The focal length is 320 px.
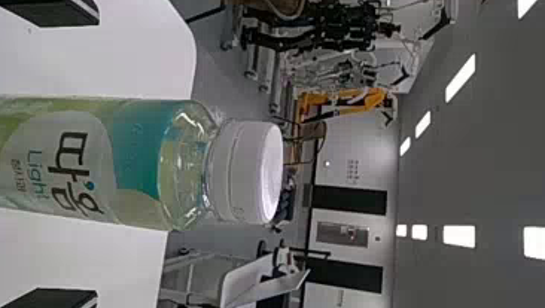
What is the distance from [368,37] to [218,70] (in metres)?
1.277

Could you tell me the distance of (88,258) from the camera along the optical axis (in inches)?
10.93

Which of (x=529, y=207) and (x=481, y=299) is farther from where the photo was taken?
(x=481, y=299)

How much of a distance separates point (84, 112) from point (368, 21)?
2730 mm

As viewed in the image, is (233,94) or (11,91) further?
(233,94)

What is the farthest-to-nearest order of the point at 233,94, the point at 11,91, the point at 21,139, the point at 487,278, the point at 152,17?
the point at 487,278, the point at 233,94, the point at 152,17, the point at 11,91, the point at 21,139

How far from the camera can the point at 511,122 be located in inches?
140.45

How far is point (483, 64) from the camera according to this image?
4440mm

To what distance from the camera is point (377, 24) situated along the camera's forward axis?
8.501ft

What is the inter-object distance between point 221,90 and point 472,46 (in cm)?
416.8

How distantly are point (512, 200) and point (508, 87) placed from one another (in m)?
1.305

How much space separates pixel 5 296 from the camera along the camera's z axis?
20.6 cm

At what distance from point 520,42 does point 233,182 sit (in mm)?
4550

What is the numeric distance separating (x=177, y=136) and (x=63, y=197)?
2.05 inches

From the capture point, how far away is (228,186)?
0.386 ft

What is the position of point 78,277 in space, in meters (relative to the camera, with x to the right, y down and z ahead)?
(-0.166, 0.106, 0.267)

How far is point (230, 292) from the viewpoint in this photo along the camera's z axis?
1.031 meters

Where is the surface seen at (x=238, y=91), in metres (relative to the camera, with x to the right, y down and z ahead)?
(-0.331, -0.613, 3.157)

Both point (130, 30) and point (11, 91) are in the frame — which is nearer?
point (11, 91)

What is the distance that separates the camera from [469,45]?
4963 millimetres

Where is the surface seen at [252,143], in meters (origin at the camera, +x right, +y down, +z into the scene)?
(-0.008, -0.004, 0.120)

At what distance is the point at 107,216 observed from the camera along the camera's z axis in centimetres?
12.3

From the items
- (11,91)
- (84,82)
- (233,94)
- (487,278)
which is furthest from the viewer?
(487,278)
